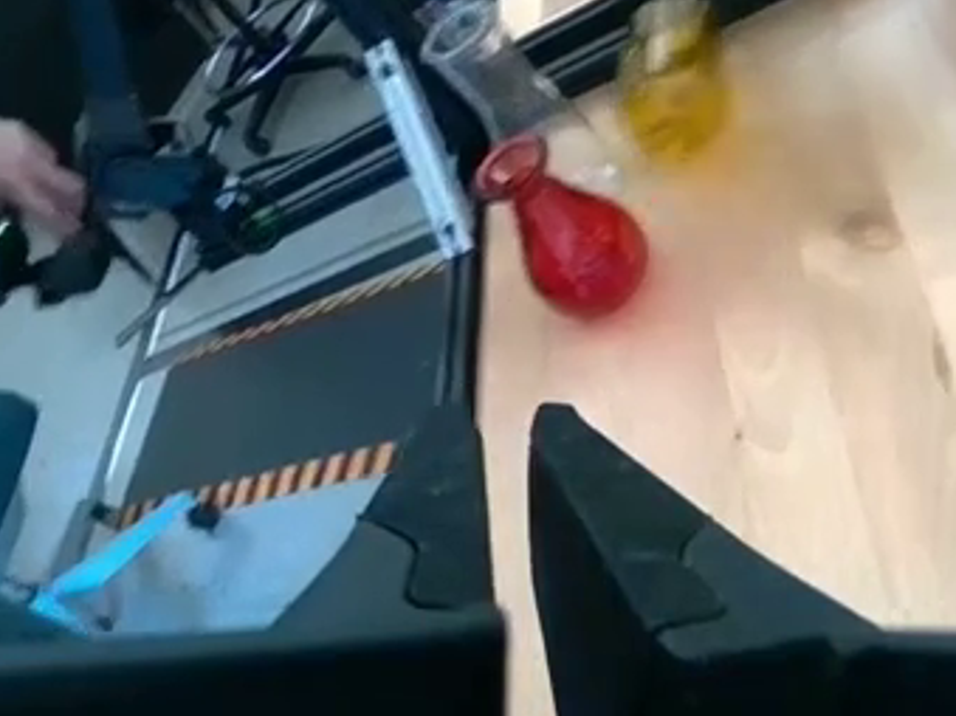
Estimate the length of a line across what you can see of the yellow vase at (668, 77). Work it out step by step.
True span ≈ 5.8 cm
Endpoints: (618, 84), (724, 70)
Apparent span = √((724 − 618)² + (84 − 70)²) = 107 px
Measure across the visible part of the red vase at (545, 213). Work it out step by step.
True span ≈ 10.6 cm
Endpoints: (489, 157), (628, 297)
Apparent span = √((628 − 489)² + (297 − 157)²) = 197 px
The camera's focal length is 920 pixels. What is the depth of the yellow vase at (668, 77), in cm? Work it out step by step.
Depth = focal length × true span ÷ apparent span = 920 × 5.8 ÷ 107 = 49.9 cm
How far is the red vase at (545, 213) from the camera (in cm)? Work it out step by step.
Depth = focal length × true span ÷ apparent span = 920 × 10.6 ÷ 197 = 49.5 cm
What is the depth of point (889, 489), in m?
0.363
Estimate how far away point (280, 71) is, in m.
2.975
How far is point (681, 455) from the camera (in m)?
0.430
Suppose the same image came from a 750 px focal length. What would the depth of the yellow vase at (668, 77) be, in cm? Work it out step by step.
Depth = focal length × true span ÷ apparent span = 750 × 5.8 ÷ 107 = 40.7 cm
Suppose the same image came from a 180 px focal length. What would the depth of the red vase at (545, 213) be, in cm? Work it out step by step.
Depth = focal length × true span ÷ apparent span = 180 × 10.6 ÷ 197 = 9.7 cm
